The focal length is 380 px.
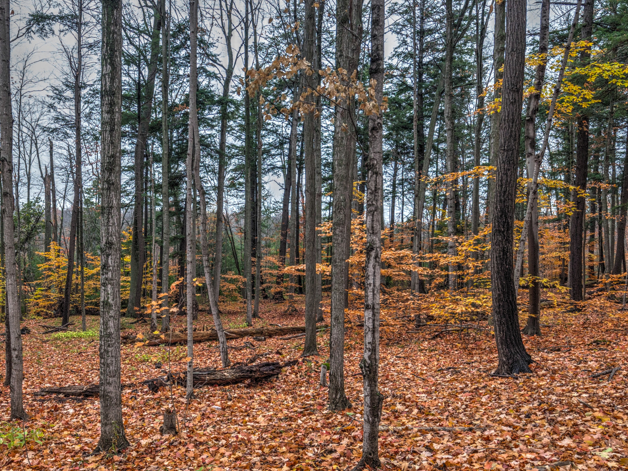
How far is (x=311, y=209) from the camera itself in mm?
8333

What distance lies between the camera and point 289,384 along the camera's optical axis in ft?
25.1

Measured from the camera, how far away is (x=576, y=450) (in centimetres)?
436

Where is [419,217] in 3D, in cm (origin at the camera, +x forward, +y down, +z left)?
(1524, -62, -379)

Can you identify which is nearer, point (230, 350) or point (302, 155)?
point (230, 350)

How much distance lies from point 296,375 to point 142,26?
645 inches

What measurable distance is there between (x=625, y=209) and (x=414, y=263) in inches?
490

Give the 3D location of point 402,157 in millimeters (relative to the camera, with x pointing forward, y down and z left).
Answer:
(23798, -4483, -4900)

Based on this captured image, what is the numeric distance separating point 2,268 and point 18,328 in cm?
1522

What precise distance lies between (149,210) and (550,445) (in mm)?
21924

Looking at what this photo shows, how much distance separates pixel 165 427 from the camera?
205 inches

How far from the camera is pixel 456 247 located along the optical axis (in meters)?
13.0

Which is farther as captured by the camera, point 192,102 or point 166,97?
point 166,97

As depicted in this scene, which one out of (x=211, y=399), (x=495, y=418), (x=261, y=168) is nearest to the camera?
(x=495, y=418)

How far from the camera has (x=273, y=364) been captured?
824 cm

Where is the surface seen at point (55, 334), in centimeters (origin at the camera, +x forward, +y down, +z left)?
(1406, 406, 1070)

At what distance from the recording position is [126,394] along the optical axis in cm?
699

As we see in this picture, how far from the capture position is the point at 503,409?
577 centimetres

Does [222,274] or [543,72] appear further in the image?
[222,274]

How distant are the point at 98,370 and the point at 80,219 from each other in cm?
930

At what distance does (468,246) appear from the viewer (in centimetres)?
1106

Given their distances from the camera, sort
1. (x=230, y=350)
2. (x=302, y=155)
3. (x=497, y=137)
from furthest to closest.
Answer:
(x=302, y=155)
(x=497, y=137)
(x=230, y=350)

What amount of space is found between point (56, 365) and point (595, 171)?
1044 inches
